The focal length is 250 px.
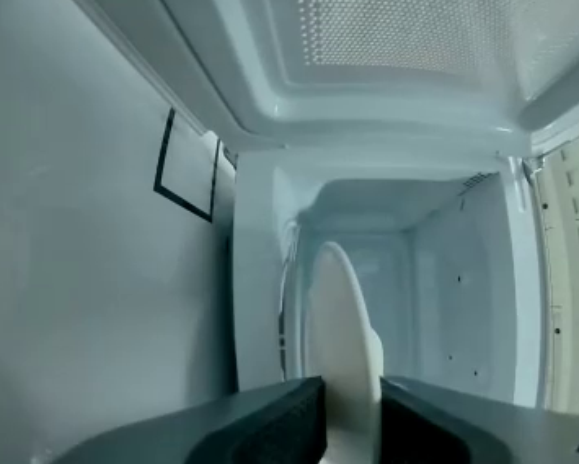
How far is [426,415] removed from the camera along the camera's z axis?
4.9 centimetres

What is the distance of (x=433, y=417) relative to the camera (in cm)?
4.7

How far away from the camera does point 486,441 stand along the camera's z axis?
0.032 meters

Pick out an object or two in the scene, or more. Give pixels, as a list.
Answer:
- plate (343, 383)

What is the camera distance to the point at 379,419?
0.069 m

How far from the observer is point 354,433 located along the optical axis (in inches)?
2.92

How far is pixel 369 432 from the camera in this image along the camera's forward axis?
0.224 ft

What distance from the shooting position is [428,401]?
5.7 centimetres

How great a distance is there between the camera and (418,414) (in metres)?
0.051
